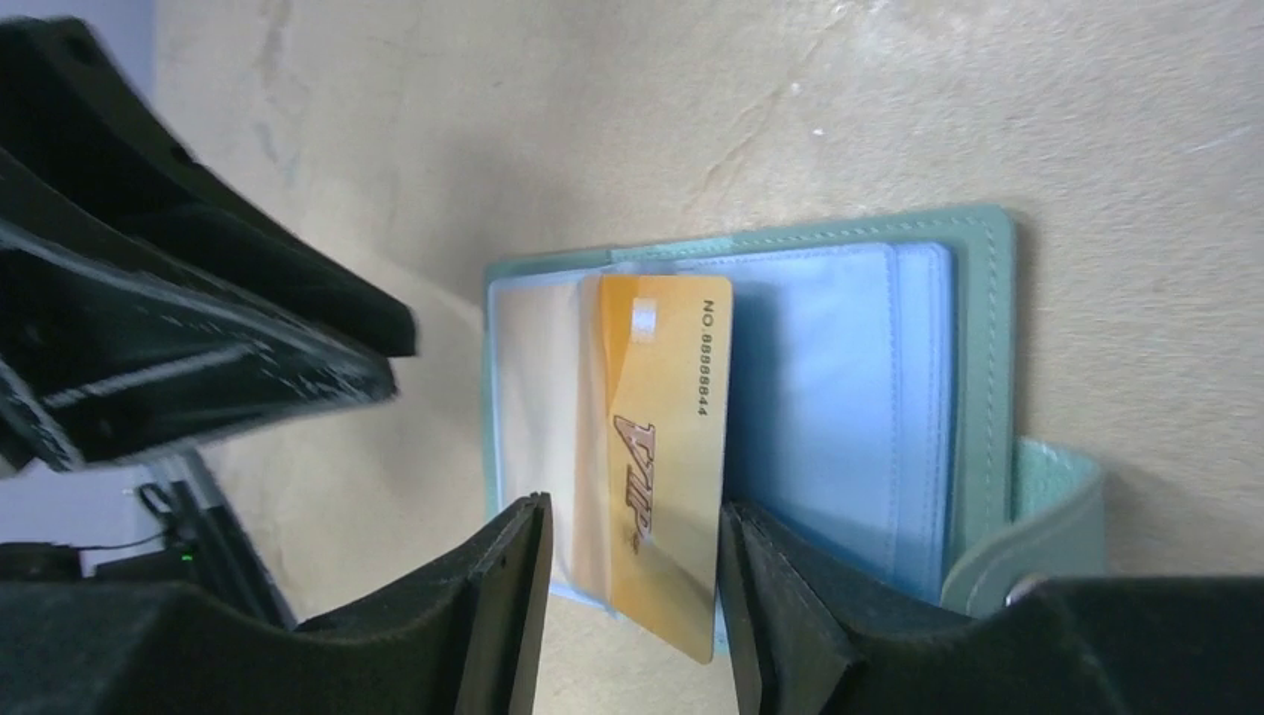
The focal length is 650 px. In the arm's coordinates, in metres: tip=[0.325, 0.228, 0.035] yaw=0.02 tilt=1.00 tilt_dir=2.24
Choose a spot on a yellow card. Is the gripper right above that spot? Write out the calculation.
Yellow card: at (664, 402)
Going straight down, the gripper lands at: (655, 518)
Error right in the picture: about 0.004 m
Error up in the picture: about 0.028 m
Picture right, in the arm's axes = (cos(yaw), sin(yaw)) = (cos(0.02), sin(0.02)) = (1.000, 0.020)
Picture up, in the arm's axes = (-sin(yaw), cos(yaw)) = (-0.020, 1.000)
Move = error right * picture right + error up * picture up = 0.004 * (1.000, 0.020) + 0.028 * (-0.020, 1.000) = (0.003, 0.028) m
Goal = tip + move = (0.325, 0.228) + (0.003, 0.028) = (0.328, 0.256) m
Distance to move = sqrt(0.003^2 + 0.028^2) = 0.028 m
Lined up (within 0.02 m)? 0.028 >= 0.02, so no
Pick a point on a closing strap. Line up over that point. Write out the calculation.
Closing strap: at (1051, 514)
Going straight down, the gripper lands at: (655, 518)
Error right in the picture: about 0.078 m
Error up in the picture: about 0.011 m
Picture right, in the arm's axes = (cos(yaw), sin(yaw)) = (cos(0.02), sin(0.02)) = (1.000, 0.020)
Picture up, in the arm's axes = (-sin(yaw), cos(yaw)) = (-0.020, 1.000)
Move = error right * picture right + error up * picture up = 0.078 * (1.000, 0.020) + 0.011 * (-0.020, 1.000) = (0.078, 0.013) m
Goal = tip + move = (0.325, 0.228) + (0.078, 0.013) = (0.403, 0.241) m
Distance to move = sqrt(0.078^2 + 0.013^2) = 0.079 m
Lined up before moving (within 0.02 m)? 0.079 >= 0.02, so no
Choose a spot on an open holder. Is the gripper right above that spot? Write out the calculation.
Open holder: at (842, 402)
Going straight down, the gripper lands at: (655, 518)
Error right in the picture: about 0.042 m
Error up in the picture: about 0.028 m
Picture right, in the arm's axes = (cos(yaw), sin(yaw)) = (cos(0.02), sin(0.02)) = (1.000, 0.020)
Picture up, in the arm's axes = (-sin(yaw), cos(yaw)) = (-0.020, 1.000)
Move = error right * picture right + error up * picture up = 0.042 * (1.000, 0.020) + 0.028 * (-0.020, 1.000) = (0.041, 0.029) m
Goal = tip + move = (0.325, 0.228) + (0.041, 0.029) = (0.366, 0.257) m
Distance to move = sqrt(0.041^2 + 0.029^2) = 0.050 m
Lined up (within 0.02 m)? 0.050 >= 0.02, so no
